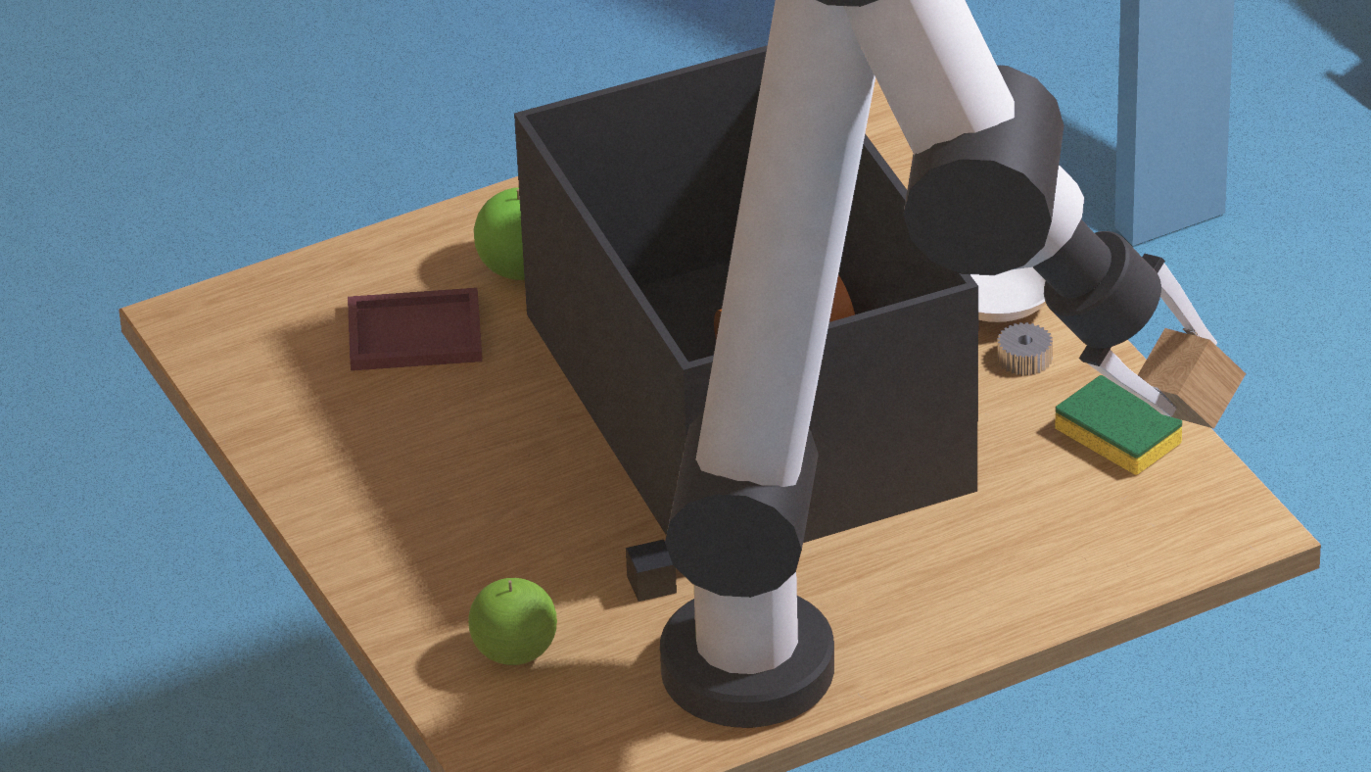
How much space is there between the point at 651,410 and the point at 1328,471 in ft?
4.80

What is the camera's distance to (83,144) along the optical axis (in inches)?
243.49

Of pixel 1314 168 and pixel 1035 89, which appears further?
pixel 1314 168

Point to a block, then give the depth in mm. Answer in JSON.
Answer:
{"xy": [650, 570], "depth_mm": 4369}

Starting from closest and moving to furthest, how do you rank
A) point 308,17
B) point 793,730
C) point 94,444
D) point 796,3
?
point 796,3, point 793,730, point 94,444, point 308,17

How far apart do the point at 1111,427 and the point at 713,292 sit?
0.41m

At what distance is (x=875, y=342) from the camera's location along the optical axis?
4334mm

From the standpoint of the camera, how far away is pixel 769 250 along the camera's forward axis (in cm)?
399.0

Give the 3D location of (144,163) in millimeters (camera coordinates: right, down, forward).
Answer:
(-624, -257, 6153)

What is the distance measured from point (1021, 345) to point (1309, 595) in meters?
1.02

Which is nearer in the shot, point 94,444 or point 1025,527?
point 1025,527

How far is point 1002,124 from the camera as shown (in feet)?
12.64

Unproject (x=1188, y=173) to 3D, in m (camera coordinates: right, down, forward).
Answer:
(0.561, -0.236, 5.947)

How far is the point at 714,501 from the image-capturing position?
4129 millimetres

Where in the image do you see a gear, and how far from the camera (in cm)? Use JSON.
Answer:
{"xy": [1024, 349], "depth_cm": 459.3}

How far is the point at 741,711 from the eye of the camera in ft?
13.94

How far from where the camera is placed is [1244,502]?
4.46 meters

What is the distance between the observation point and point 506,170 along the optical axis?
6.12m

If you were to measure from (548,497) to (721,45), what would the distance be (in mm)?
1878
